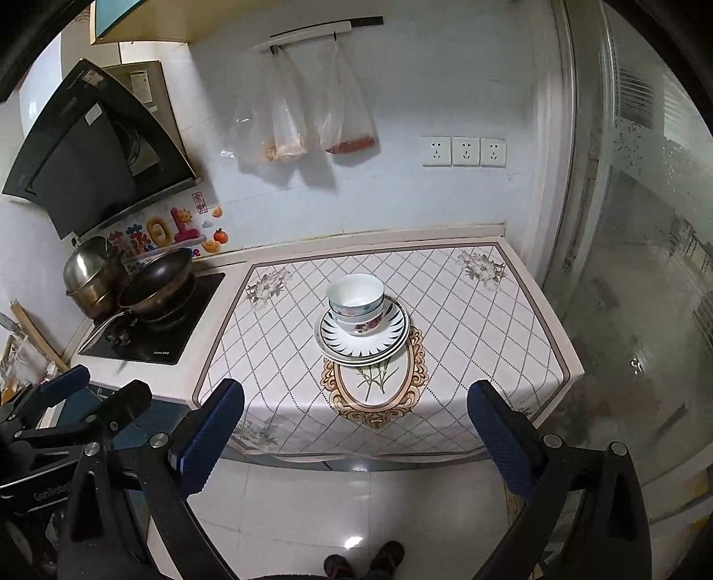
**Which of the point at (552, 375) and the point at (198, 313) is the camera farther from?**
The point at (198, 313).

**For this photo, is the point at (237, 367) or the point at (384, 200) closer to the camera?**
The point at (237, 367).

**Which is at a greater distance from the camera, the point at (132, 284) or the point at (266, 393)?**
The point at (132, 284).

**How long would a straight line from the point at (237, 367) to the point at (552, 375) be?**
709 mm.

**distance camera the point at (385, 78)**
543 mm.

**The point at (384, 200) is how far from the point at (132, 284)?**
929 mm.

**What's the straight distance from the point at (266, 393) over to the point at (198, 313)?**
414 mm.

